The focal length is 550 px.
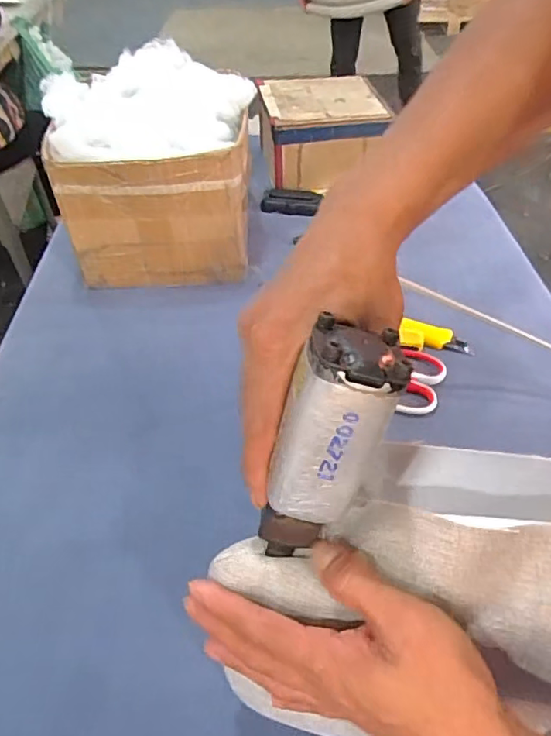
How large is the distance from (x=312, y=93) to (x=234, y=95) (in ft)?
0.915

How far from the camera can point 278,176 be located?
3.264 ft

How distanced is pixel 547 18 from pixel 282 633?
335 mm

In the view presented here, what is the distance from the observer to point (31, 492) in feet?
1.809

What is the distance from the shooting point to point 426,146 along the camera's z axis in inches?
11.00

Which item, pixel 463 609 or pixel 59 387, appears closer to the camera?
pixel 463 609

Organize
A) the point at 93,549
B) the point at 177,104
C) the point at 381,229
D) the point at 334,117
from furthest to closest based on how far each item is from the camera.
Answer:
the point at 334,117 > the point at 177,104 > the point at 93,549 > the point at 381,229

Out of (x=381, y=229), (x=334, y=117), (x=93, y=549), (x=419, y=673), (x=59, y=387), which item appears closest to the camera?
(x=419, y=673)

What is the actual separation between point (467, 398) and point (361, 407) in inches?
17.66

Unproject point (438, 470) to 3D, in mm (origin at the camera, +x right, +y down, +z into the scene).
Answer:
(102, 64, 344)

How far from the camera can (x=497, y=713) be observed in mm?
234

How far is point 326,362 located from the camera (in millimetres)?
222

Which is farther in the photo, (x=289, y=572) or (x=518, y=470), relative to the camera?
(x=518, y=470)

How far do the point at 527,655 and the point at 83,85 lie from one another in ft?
2.668

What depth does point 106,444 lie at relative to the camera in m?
0.601

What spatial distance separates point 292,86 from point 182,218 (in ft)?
1.477

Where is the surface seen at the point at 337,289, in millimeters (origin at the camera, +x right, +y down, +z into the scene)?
(30, -38, 265)

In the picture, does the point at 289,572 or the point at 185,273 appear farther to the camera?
the point at 185,273

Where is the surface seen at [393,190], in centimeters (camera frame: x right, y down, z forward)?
(5.9, -8.9, 27.4)

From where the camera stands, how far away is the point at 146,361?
699 millimetres

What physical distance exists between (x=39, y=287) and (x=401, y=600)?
739 mm

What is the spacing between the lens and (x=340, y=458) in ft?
0.799

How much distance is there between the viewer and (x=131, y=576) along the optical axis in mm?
507
